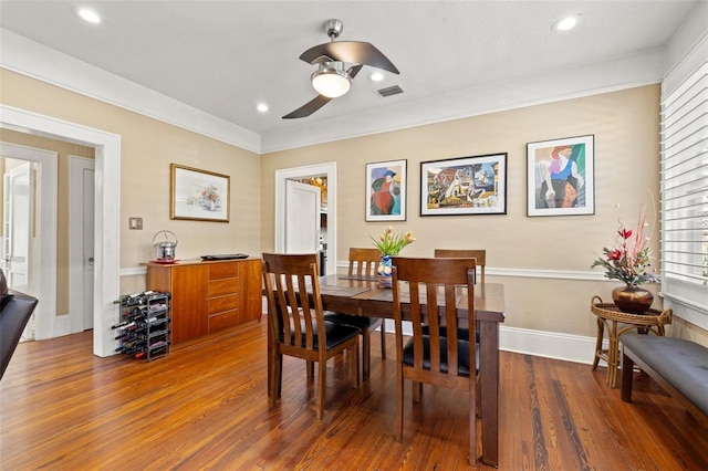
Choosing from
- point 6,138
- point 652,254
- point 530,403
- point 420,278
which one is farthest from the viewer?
point 6,138

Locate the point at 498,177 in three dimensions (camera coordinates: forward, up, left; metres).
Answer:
(3.29, 0.61, -1.52)

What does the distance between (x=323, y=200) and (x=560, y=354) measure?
4914 mm

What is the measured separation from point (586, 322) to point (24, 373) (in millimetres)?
4971

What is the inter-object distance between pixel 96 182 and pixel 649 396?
508 centimetres

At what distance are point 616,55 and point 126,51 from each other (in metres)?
4.30

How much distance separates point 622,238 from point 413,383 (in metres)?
2.29

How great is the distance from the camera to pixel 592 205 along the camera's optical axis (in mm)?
2900

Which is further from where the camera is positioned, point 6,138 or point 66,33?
point 6,138

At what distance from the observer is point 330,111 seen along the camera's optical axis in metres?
4.01

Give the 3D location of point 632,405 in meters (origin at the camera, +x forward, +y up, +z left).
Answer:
(2.16, -1.17, -1.92)

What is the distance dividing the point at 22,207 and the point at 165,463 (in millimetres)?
3886

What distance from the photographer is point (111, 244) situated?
3145 mm

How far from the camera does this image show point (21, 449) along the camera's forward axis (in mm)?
1707

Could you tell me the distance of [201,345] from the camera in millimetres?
3391

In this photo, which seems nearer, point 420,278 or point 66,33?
point 420,278

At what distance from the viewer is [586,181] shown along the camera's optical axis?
115 inches

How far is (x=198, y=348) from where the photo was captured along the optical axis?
329cm

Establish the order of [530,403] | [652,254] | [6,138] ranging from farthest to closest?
[6,138] > [652,254] > [530,403]

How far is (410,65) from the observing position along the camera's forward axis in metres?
2.94

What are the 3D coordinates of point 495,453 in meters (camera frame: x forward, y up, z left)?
(1.60, -1.12, -0.72)

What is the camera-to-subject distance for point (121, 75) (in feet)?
10.3

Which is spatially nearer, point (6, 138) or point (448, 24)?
point (448, 24)
